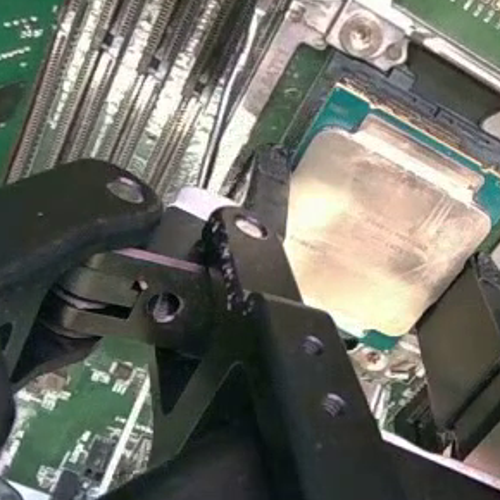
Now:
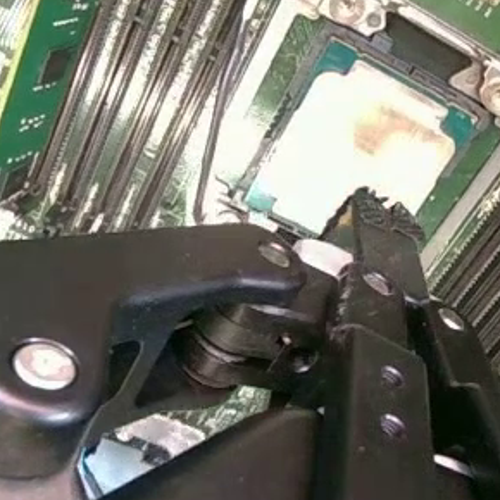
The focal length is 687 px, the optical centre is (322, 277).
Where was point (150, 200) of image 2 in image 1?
hidden
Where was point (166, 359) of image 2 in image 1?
on the gripper
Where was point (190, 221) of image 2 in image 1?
hidden
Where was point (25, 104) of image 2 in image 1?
out of view
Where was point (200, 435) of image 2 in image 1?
out of view
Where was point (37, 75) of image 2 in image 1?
out of view
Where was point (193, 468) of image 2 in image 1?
on the gripper
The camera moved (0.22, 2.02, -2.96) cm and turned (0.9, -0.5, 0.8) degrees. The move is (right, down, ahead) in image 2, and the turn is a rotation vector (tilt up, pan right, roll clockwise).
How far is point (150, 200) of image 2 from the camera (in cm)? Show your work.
Same point in image 1: hidden, so can't triangulate
Estimated depth ≈ 20.0 cm
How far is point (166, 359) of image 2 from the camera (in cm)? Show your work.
Same point in image 1: it moves with the camera, so can't triangulate
Estimated depth ≈ 10.8 cm
